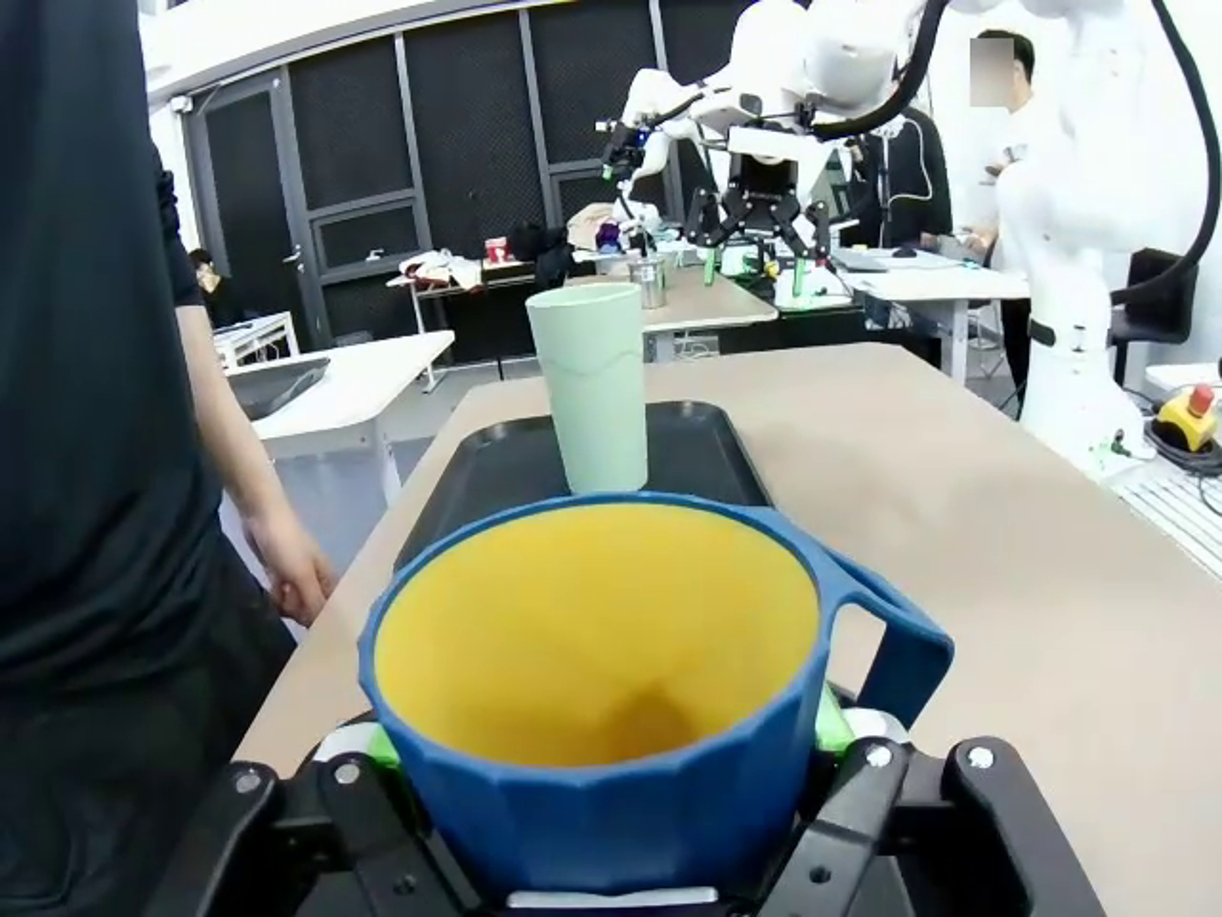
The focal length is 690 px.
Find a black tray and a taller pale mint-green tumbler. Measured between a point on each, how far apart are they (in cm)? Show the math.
Black tray: at (506, 467), depth ~ 62.2 cm
Taller pale mint-green tumbler: at (587, 325), depth ~ 48.1 cm
Gap in the image plane ~ 12.6 cm
Depth gap = 62.2 - 48.1 = 14.1 cm
Straight-line distance = sqrt(gap in the image plane**2 + depth gap**2) = sqrt(12.6**2 + 14.1**2) = 18.9 cm
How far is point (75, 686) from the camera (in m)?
0.269
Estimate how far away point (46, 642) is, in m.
0.254
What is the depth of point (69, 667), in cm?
26.6
